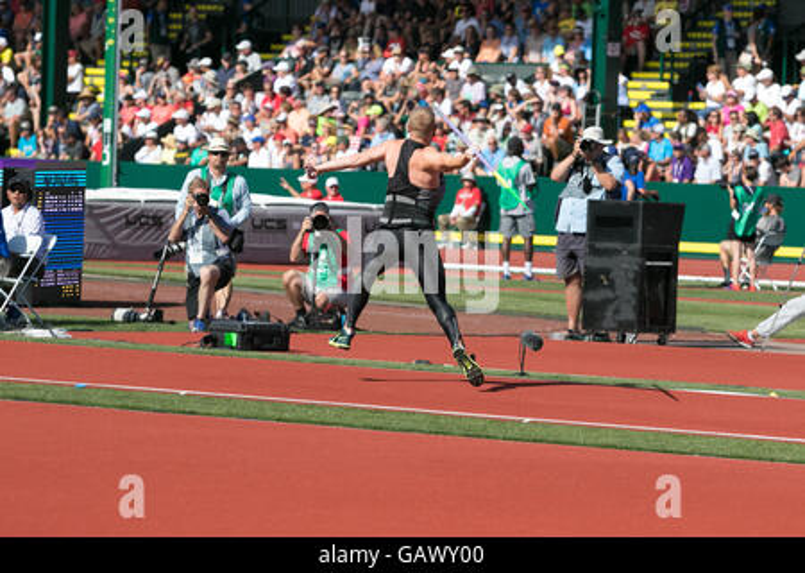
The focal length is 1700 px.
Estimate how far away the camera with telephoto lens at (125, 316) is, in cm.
1800.0
